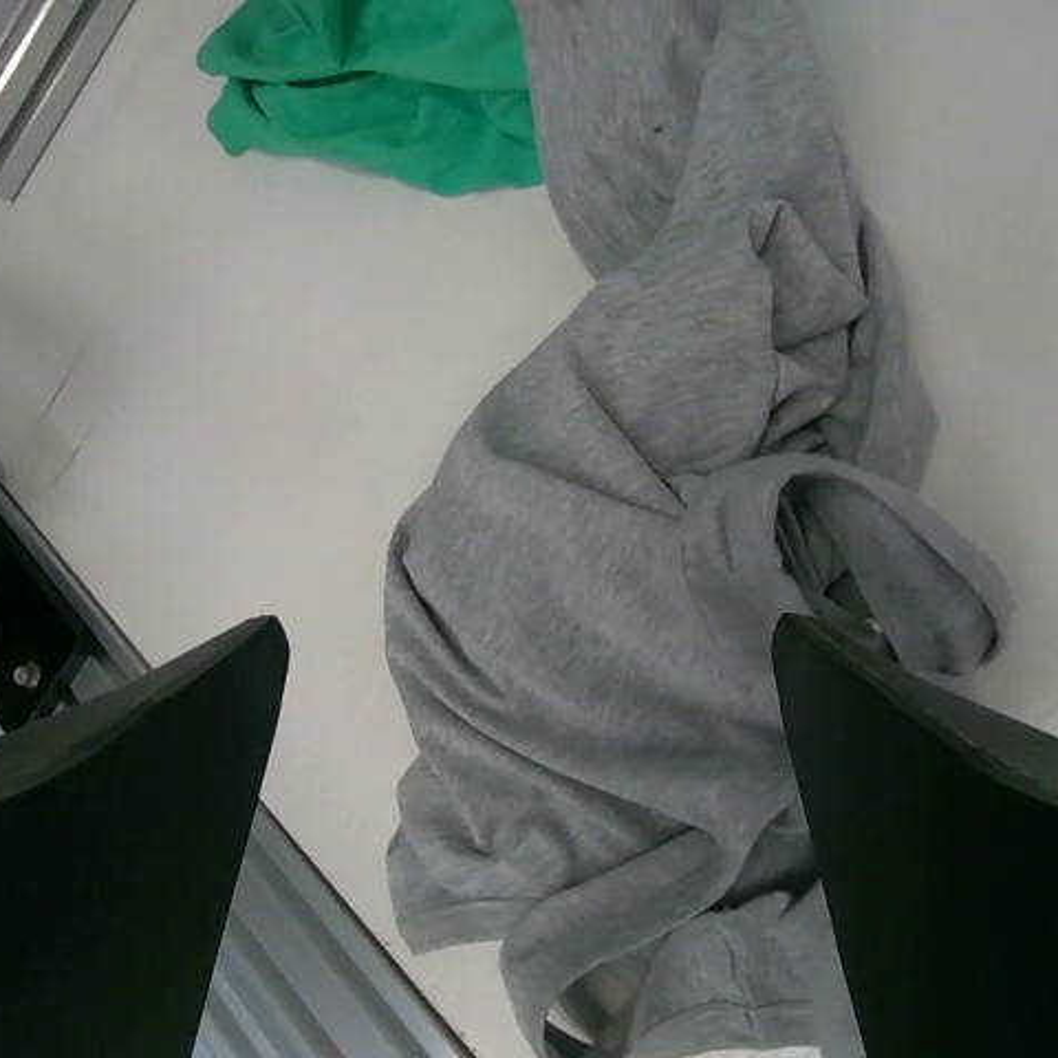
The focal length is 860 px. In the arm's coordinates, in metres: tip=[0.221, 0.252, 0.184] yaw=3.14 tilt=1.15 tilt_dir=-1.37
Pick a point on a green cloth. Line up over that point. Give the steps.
Green cloth: at (406, 89)
Going straight down, the gripper lands at: (719, 684)
Gap right in the image ≈ -0.130 m
Gap up in the image ≈ 0.274 m
Image right, in the arm's axes = (cos(yaw), sin(yaw)) = (cos(3.14), sin(3.14)) = (-1.000, 0.002)
Image up, in the arm's axes = (-sin(yaw), cos(yaw)) = (-0.002, -1.000)
Move = gap right × image right + gap up × image up = -0.130 × (-1.000, 0.002) + 0.274 × (-0.002, -1.000) = (0.129, -0.274) m
Goal = tip + move = (0.221, 0.252) + (0.129, -0.274) = (0.350, -0.022) m
Distance to move = √(0.129² + (-0.274)²) = 0.303 m
Lined up before moving (within 0.02 m)? 0.303 ≥ 0.02, so no
